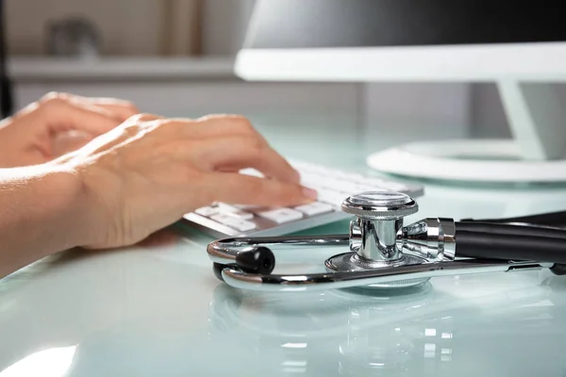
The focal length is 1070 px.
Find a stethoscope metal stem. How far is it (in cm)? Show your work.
Location: (369, 276)
Endpoints: (230, 285), (550, 265)
Apparent size = √((550 − 230)² + (285 − 265)²) = 321 px
Actual size ≈ 12.4 cm
Depth = focal length × actual size ÷ apparent size = 1070 × 12.4 ÷ 321 = 41.3 cm
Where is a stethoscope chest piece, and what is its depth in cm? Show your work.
Location: (376, 237)
Endpoints: (373, 287), (380, 192)
Apparent size = √((380 − 373)² + (287 − 192)²) = 95 px
Actual size ≈ 3.9 cm
Depth = focal length × actual size ÷ apparent size = 1070 × 3.9 ÷ 95 = 43.9 cm
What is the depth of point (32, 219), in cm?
46.5
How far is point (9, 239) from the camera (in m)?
0.45
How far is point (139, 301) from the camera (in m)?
0.44
